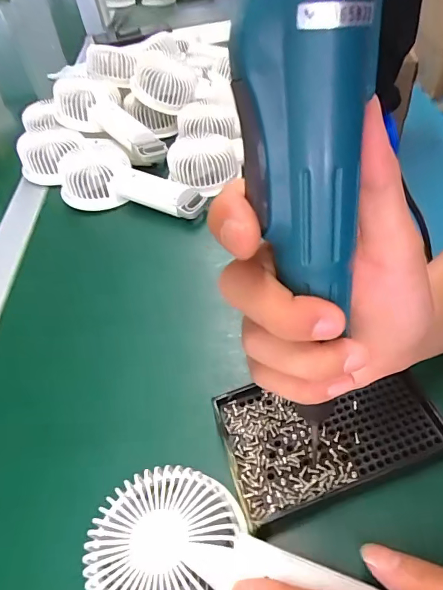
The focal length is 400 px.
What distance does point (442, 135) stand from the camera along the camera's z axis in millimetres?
1493

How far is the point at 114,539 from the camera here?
0.661 ft

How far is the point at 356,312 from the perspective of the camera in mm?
176

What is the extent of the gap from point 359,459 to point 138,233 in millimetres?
327

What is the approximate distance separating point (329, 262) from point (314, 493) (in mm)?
153

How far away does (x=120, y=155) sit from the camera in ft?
1.61

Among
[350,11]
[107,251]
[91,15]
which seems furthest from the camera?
[91,15]

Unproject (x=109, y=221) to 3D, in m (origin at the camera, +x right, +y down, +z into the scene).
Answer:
(-0.124, -0.081, 0.473)

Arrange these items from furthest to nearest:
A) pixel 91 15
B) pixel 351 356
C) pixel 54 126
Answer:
1. pixel 91 15
2. pixel 54 126
3. pixel 351 356

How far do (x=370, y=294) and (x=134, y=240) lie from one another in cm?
33.0

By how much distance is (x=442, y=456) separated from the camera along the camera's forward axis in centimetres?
23.5

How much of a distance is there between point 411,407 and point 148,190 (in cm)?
34.5

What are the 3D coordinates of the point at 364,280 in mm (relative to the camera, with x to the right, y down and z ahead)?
(62, -6, 169)

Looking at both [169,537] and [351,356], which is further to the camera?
[169,537]

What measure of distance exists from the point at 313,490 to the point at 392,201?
0.563 feet

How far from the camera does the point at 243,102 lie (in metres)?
0.13

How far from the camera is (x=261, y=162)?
0.14 m

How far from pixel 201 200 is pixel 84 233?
0.13 m

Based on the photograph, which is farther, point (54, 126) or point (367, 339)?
point (54, 126)

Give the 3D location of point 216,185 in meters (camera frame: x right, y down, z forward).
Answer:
(-0.004, -0.126, 0.478)

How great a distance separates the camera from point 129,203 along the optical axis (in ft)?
1.56

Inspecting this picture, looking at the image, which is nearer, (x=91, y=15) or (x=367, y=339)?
(x=367, y=339)

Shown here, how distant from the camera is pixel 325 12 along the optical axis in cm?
11.1
